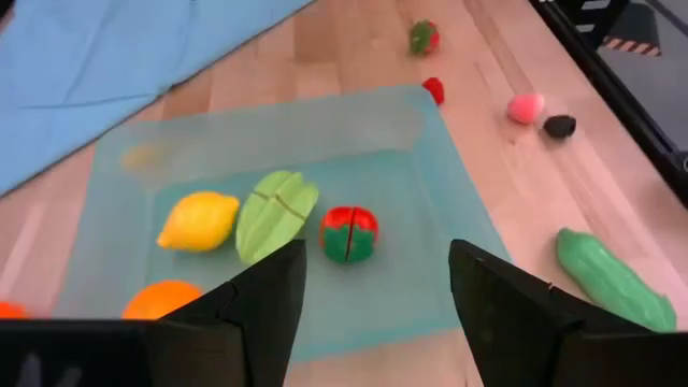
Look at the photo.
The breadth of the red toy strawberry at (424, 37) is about 3.3 centimetres.
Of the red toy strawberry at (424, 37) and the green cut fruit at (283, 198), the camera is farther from the red toy strawberry.
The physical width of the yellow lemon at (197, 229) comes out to 4.5 centimetres.
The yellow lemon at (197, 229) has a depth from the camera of 24.9 centimetres.
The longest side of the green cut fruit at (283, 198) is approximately 7.8 centimetres.
